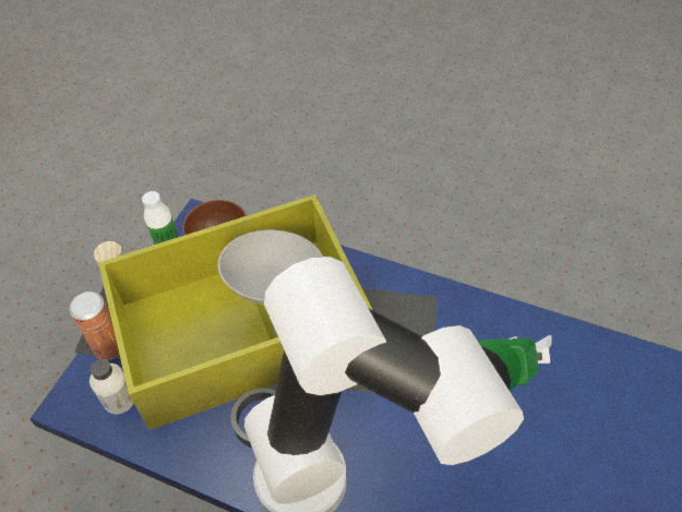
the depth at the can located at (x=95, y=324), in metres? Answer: 1.19 meters.
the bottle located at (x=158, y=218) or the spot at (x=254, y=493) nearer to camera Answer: The spot at (x=254, y=493).
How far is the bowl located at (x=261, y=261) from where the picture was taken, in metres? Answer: 1.30 meters.
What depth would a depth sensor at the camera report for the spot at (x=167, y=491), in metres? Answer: 2.00 meters.
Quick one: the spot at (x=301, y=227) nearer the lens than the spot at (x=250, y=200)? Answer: Yes.
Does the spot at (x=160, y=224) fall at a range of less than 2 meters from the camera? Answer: Yes.
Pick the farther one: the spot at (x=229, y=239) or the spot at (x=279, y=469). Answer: The spot at (x=229, y=239).
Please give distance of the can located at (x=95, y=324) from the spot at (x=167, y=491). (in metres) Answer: 0.96 meters.
